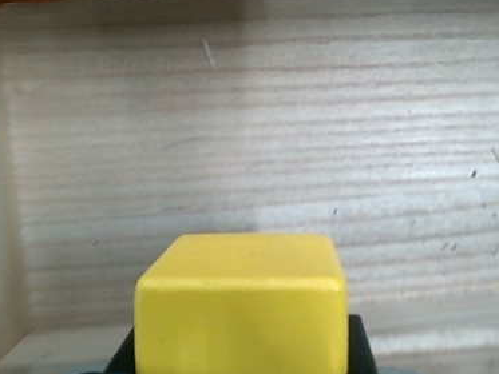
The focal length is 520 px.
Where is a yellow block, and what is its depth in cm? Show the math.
Position in the image: (241, 313)
Edge pixels: (137, 353), (347, 353)
Apparent size = 347 - 137 = 210 px
Physical size ≈ 4.9 cm
Depth = focal length * physical size / apparent size = 520 * 4.9 / 210 = 12.1 cm
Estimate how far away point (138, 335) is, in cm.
12.1
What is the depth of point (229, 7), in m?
0.247
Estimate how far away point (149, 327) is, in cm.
12.1
